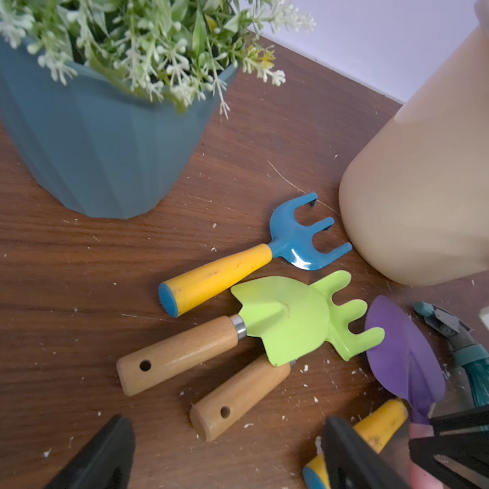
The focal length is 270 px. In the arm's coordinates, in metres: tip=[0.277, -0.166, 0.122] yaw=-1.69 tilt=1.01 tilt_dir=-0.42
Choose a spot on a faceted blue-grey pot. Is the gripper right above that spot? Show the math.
Faceted blue-grey pot: pixel (95, 139)
Spot straight below the gripper: (156, 417)
Offset right in the picture ≈ -0.062 m
Offset up in the picture ≈ 0.110 m
Picture right, in the arm's axes = (cos(yaw), sin(yaw)) = (cos(-1.69), sin(-1.69)) = (-0.119, -0.993)
Picture up, in the arm's axes = (-sin(yaw), cos(yaw)) = (0.993, -0.119)
Move = offset right × picture right + offset up × picture up = -0.062 × (-0.119, -0.993) + 0.110 × (0.993, -0.119) = (0.117, 0.048) m
Target = tip + move = (0.277, -0.166) + (0.117, 0.048) = (0.394, -0.118) m
Distance to move = √(0.117² + 0.048²) = 0.126 m
Lined up (within 0.02 m)? 0.126 ≥ 0.02, so no
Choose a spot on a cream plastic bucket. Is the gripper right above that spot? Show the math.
Cream plastic bucket: pixel (460, 177)
Spot straight below the gripper: (156, 417)
Offset right in the picture ≈ 0.193 m
Offset up in the picture ≈ 0.156 m
Picture right, in the arm's axes = (cos(yaw), sin(yaw)) = (cos(-1.69), sin(-1.69)) = (-0.119, -0.993)
Picture up, in the arm's axes = (-sin(yaw), cos(yaw)) = (0.993, -0.119)
Move = offset right × picture right + offset up × picture up = 0.193 × (-0.119, -0.993) + 0.156 × (0.993, -0.119) = (0.132, -0.210) m
Target = tip + move = (0.277, -0.166) + (0.132, -0.210) = (0.409, -0.376) m
Distance to move = √(0.132² + (-0.210)²) = 0.248 m
Lined up (within 0.02 m)? 0.248 ≥ 0.02, so no
